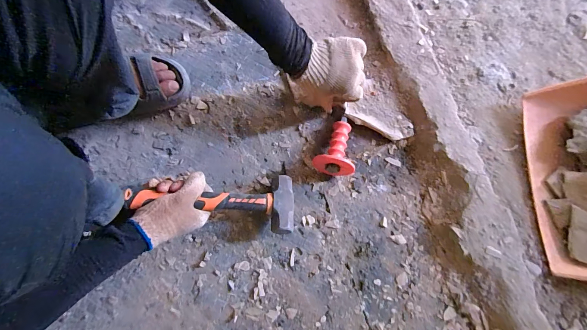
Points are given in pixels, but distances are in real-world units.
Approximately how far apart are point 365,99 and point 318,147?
0.442 ft

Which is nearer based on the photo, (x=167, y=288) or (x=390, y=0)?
(x=167, y=288)

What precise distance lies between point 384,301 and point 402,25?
55.0cm

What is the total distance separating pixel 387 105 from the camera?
59.7cm

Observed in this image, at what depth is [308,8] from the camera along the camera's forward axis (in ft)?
2.092

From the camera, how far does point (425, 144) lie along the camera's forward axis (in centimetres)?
57.9

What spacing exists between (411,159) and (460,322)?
31.0 cm

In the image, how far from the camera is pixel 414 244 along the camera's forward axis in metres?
0.568

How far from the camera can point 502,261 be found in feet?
1.724

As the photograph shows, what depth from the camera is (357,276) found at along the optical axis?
55.4 cm

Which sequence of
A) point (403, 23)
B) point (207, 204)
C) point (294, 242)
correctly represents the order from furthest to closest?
point (403, 23) → point (294, 242) → point (207, 204)

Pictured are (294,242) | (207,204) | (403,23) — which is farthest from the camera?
(403,23)

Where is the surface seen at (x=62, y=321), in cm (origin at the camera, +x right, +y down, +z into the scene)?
(-40.9, 27.8, 52.1)

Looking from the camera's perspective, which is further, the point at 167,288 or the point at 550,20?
the point at 550,20

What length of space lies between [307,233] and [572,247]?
499 millimetres

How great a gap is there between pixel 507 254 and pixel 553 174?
0.663ft

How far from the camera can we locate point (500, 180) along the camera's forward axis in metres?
0.595

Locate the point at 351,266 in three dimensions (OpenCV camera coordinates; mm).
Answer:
(110, 191, 557)

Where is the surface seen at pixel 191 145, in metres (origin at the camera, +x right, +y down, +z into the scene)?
(-0.203, -0.039, 0.585)

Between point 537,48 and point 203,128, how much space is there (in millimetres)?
744

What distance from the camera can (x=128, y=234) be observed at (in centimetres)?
42.6

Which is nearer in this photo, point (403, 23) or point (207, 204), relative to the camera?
point (207, 204)

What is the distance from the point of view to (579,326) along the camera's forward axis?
21.73 inches
